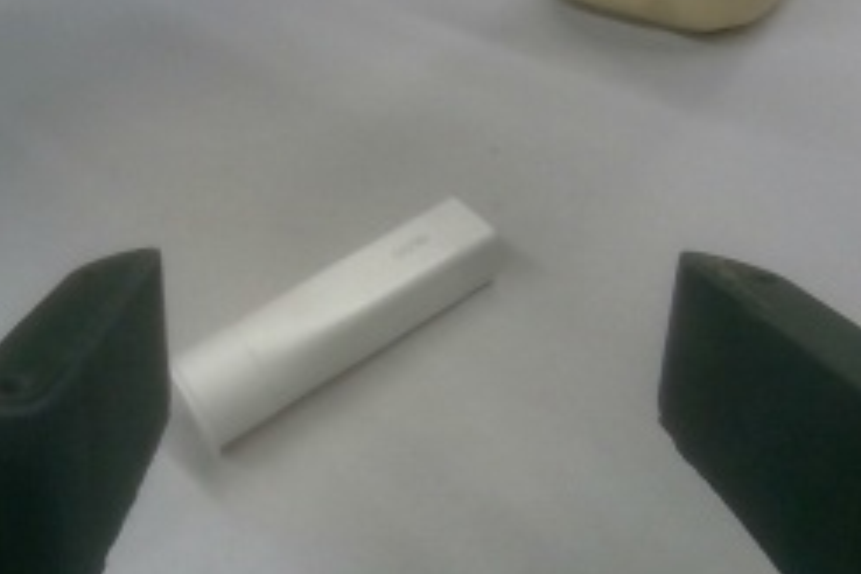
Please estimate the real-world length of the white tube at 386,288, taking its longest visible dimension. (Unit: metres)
Somewhere around 0.086 metres.
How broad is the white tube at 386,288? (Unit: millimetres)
The white tube at 386,288: about 23 millimetres.
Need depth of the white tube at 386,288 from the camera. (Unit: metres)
0.187 metres, roughly.
